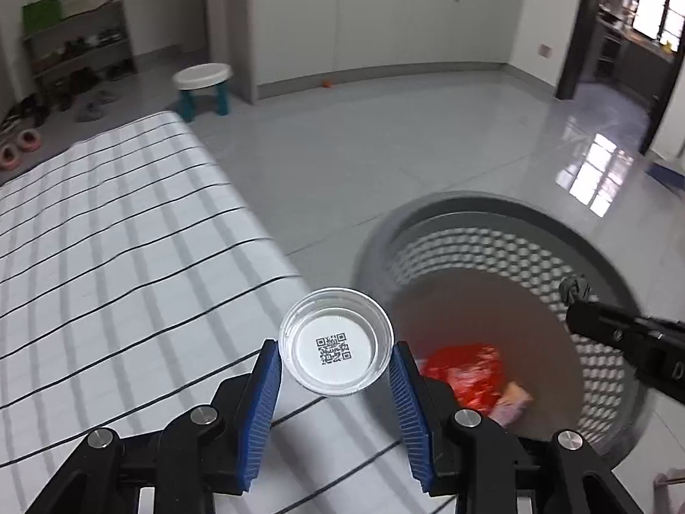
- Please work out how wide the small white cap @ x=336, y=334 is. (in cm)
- 4.0 cm
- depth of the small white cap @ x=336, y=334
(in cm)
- 12.7 cm
